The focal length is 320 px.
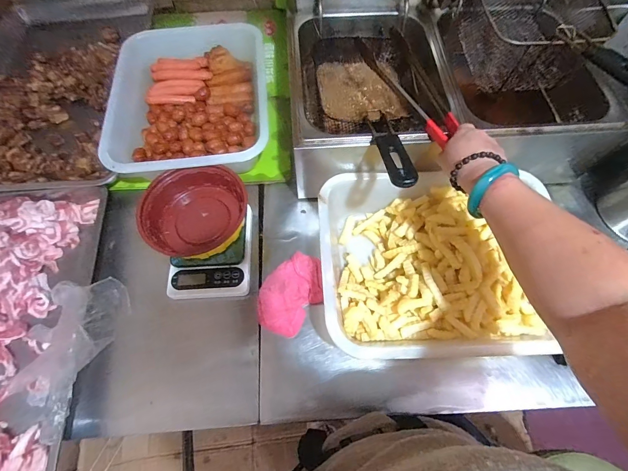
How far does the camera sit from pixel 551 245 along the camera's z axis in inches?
11.31

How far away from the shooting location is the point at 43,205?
0.59 metres

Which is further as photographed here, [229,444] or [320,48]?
[229,444]

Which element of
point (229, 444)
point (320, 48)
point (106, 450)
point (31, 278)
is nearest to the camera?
point (31, 278)

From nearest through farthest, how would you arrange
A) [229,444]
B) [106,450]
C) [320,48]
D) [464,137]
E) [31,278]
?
[464,137], [31,278], [320,48], [106,450], [229,444]

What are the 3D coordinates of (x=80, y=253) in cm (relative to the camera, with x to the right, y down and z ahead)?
(-42.7, 3.3, 58.9)

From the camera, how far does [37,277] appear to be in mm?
555

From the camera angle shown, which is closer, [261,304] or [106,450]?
[261,304]

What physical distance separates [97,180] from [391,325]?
599mm

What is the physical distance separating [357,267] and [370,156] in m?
0.19

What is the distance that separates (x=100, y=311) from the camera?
0.49 meters

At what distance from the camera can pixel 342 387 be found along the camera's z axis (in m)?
0.50

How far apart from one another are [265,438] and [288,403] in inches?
32.88

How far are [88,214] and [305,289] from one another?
1.449ft

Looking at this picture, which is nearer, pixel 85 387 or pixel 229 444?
pixel 85 387

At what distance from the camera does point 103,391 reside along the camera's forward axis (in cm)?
49.2

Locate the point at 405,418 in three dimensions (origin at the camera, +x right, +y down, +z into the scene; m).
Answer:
(0.121, 0.244, 0.430)

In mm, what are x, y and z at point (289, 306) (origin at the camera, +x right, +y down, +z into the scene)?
(-39, 116, 523)

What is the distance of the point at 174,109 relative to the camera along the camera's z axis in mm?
689

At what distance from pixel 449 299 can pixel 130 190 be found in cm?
59.4

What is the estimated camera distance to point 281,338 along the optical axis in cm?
51.2

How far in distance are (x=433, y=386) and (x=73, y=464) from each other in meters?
1.08

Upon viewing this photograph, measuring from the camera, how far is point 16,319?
1.718ft
